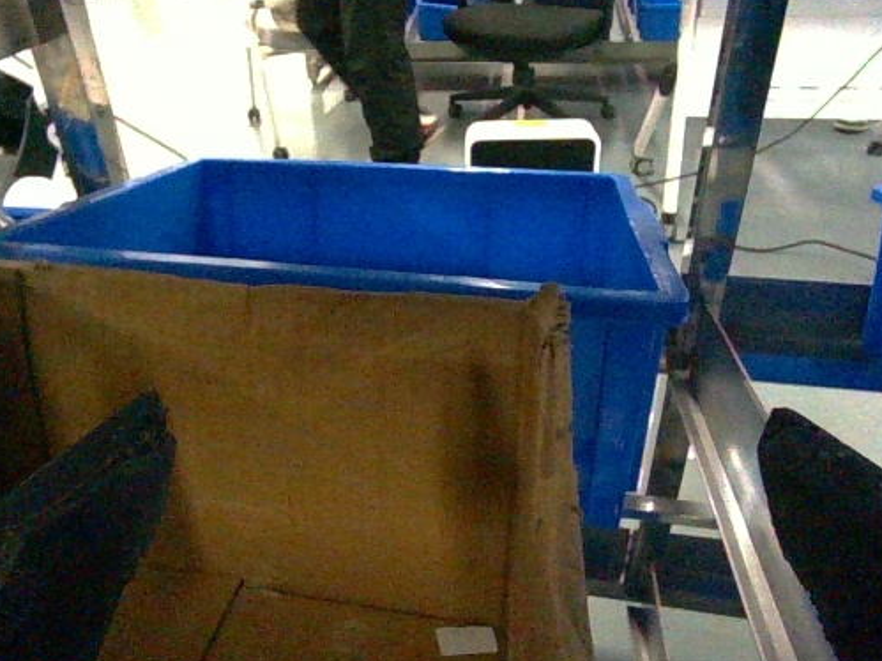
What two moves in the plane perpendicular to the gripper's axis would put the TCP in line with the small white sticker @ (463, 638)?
In the tool frame, pointing the fingers straight at the small white sticker @ (463, 638) calls for a shift of 24 mm right and 287 mm down.

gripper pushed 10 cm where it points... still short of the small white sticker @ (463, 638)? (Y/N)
Y

